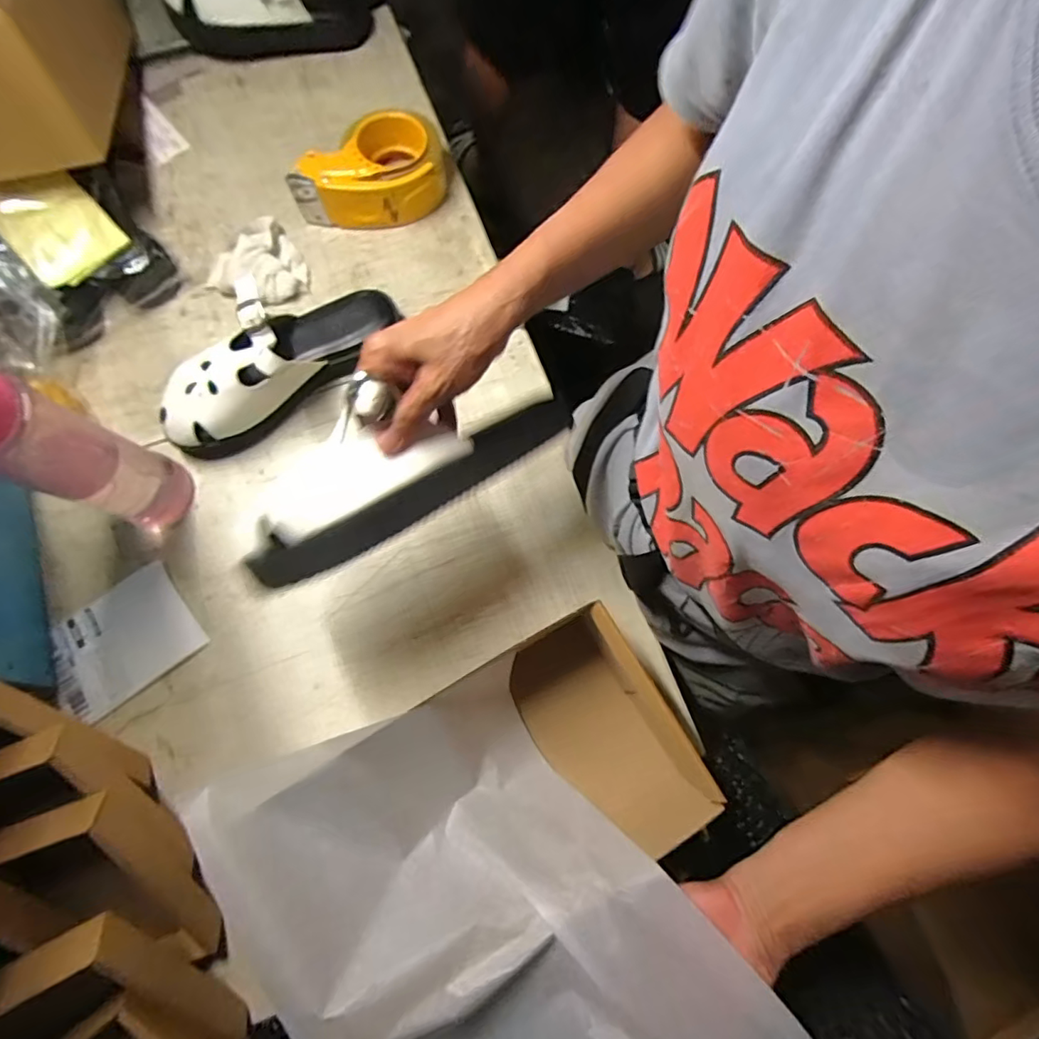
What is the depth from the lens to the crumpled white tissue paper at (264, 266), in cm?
58.1
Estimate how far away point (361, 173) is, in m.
0.565
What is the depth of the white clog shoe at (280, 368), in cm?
52.3
